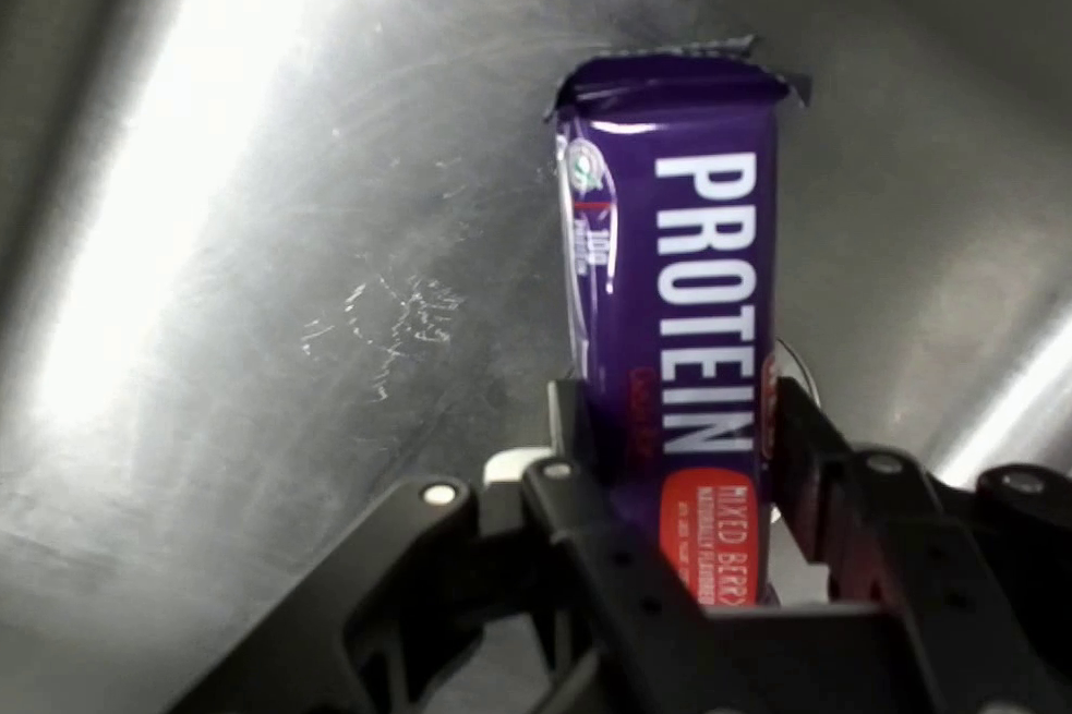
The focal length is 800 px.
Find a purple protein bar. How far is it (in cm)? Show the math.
Pixel: (665, 113)
Endpoints: (569, 315), (771, 326)
Span in the image = √((771 − 569)² + (326 − 315)²) = 202 px
Actual span ≈ 3.6 cm
Depth = focal length × actual span ÷ span in the image = 800 × 3.6 ÷ 202 = 14.3 cm
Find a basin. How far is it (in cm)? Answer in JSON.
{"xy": [195, 301], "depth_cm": 29.5}
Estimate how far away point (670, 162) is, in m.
0.13
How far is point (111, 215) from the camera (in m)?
0.28
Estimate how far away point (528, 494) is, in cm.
12.3
